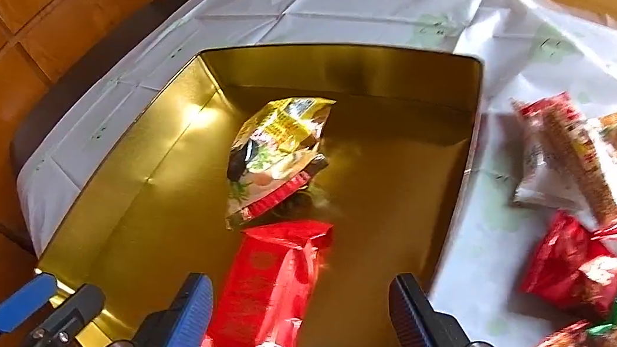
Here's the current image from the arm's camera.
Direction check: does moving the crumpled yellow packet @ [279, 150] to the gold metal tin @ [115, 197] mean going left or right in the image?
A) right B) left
B)
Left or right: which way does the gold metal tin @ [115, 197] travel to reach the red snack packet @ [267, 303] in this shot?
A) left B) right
B)
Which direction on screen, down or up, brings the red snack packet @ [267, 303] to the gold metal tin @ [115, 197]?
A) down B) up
B)
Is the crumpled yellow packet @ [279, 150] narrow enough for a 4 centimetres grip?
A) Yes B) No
B)
